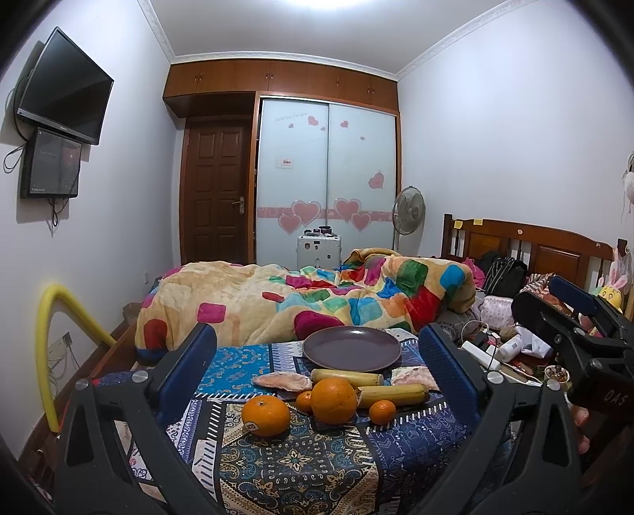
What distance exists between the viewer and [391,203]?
2480 millimetres

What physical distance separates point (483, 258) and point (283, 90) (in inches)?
89.66

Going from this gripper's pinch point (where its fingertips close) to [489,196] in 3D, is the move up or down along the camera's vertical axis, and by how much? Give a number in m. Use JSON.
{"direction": "up", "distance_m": 0.439}

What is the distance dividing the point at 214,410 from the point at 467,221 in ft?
6.012

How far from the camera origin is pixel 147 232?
1.880m

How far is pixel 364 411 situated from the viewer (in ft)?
0.966

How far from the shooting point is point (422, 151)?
6.684 ft

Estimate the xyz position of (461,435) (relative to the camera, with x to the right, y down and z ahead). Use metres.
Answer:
(0.193, 0.242, 0.216)

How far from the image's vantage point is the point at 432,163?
1.917 meters

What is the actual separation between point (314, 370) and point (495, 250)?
1446 mm

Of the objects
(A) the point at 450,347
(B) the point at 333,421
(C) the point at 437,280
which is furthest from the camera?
(C) the point at 437,280

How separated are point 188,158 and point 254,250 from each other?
1.501 meters

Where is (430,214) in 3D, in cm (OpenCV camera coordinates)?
(101.7, -37.5, 202.6)

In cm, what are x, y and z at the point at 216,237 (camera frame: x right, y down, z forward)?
(-120.5, -21.0, 272.6)

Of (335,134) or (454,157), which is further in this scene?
(335,134)

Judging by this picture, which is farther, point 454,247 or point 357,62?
point 357,62

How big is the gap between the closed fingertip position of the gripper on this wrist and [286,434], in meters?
0.235

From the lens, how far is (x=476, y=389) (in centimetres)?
6.1

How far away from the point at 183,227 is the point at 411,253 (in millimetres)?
2592

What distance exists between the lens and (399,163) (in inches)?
94.81

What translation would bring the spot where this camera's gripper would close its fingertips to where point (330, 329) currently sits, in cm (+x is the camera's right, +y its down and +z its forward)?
(2.9, 13.6, 41.1)

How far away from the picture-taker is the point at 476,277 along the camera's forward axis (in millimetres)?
1261

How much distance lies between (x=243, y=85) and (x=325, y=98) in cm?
85.3

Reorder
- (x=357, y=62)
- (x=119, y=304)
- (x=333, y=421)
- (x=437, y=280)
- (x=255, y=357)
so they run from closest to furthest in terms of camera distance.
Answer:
(x=333, y=421), (x=255, y=357), (x=437, y=280), (x=119, y=304), (x=357, y=62)

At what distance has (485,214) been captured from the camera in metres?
1.390

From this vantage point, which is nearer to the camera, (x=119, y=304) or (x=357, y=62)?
(x=119, y=304)

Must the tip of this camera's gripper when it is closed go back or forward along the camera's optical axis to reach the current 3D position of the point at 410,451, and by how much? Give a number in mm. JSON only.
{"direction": "forward", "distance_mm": 78}
